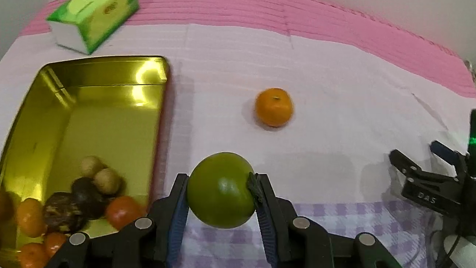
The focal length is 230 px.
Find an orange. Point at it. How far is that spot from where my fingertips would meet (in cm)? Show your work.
Where the fingertips would meet: pixel (221, 181), depth: about 13.1 cm
Orange: pixel (274, 106), depth: about 21.7 cm
Forward = object depth - fingertip depth = 21.7 - 13.1 = 8.6 cm
Right of the fingertips: about 5.1 cm
Down from the fingertips: about -5.1 cm
Distance = sqrt(forward^2 + right^2 + down^2) = sqrt(8.6^2 + 5.1^2 + (-5.1)^2) = 11.2 cm
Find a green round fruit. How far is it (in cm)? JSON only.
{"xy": [219, 195], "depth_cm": 9.7}
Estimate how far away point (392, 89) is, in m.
0.280
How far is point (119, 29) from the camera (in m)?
0.320
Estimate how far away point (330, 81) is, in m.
0.276
